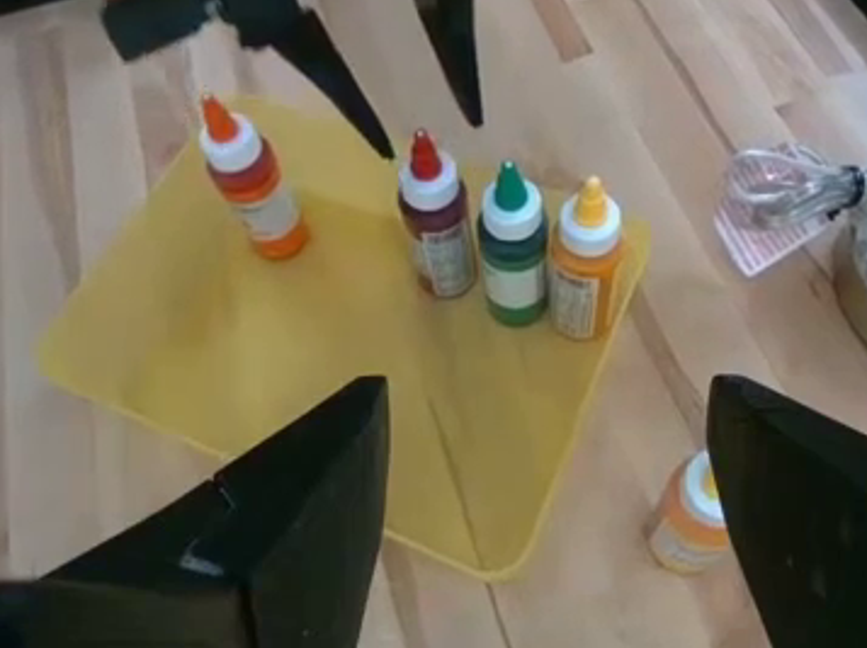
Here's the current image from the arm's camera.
Turning the camera which way, left or right, would fail to move the flat yellow tray at pixel x=273, y=345 toward the centre of the frame? -> Right
In photo terms, if a rope tied to the flat yellow tray at pixel x=273, y=345 is pulled rightwards, does the flat yellow tray at pixel x=273, y=345 move away from the centre or toward the centre? -> Toward the centre
